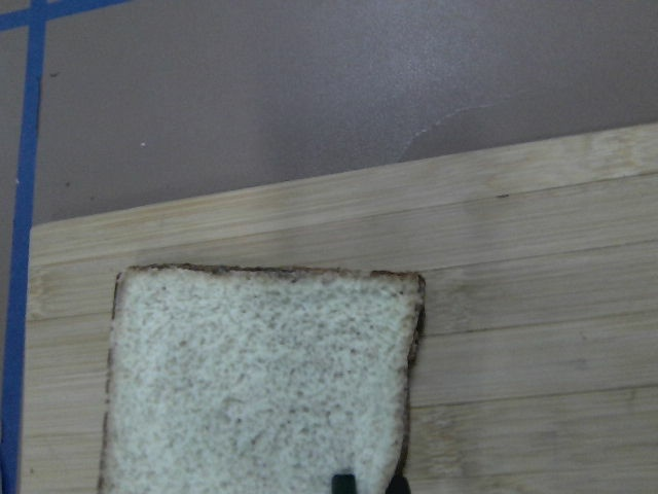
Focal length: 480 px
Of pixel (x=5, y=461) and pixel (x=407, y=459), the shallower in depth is pixel (x=407, y=459).
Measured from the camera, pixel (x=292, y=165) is 20.3 centimeters away.
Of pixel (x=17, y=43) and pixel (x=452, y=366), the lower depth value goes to pixel (x=452, y=366).
